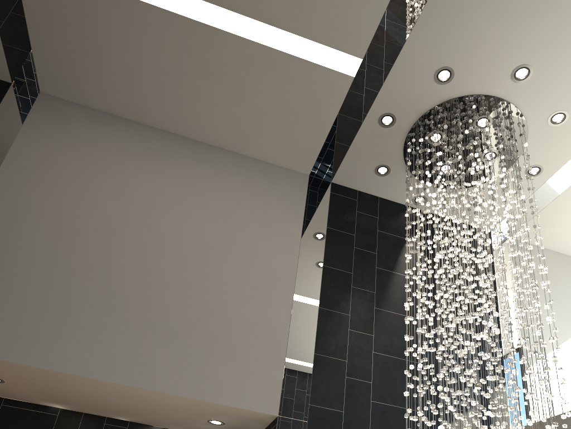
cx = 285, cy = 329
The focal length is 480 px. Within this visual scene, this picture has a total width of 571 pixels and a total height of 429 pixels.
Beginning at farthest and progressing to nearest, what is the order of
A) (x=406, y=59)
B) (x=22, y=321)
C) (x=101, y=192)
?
1. (x=101, y=192)
2. (x=406, y=59)
3. (x=22, y=321)

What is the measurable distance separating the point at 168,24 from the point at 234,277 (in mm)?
2474

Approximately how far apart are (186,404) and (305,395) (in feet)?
3.83

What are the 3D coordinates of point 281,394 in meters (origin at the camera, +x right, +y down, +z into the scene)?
(-0.04, 0.63, 4.72)

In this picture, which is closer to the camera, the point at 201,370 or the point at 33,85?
the point at 201,370

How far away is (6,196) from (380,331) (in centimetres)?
410

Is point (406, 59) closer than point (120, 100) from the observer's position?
Yes

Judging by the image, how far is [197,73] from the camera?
4985 millimetres

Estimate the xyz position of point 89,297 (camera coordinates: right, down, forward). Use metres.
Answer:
(-1.87, -0.31, 4.58)

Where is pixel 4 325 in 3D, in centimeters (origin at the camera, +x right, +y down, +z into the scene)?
(-248, -4, 425)

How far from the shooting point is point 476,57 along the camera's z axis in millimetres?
4502

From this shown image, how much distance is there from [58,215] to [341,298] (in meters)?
3.08

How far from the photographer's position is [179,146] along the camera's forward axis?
565 centimetres

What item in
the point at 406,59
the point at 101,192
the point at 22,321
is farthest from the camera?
the point at 101,192

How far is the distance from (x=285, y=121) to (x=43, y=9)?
100 inches

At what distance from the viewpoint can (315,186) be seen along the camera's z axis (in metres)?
6.00

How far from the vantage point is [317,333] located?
16.8 ft

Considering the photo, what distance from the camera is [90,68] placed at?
200 inches

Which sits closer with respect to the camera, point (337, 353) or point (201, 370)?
point (201, 370)

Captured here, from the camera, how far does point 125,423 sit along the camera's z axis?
17.9 feet

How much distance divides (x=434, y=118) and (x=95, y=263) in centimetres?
383

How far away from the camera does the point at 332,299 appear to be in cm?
536

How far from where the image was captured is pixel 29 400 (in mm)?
5193
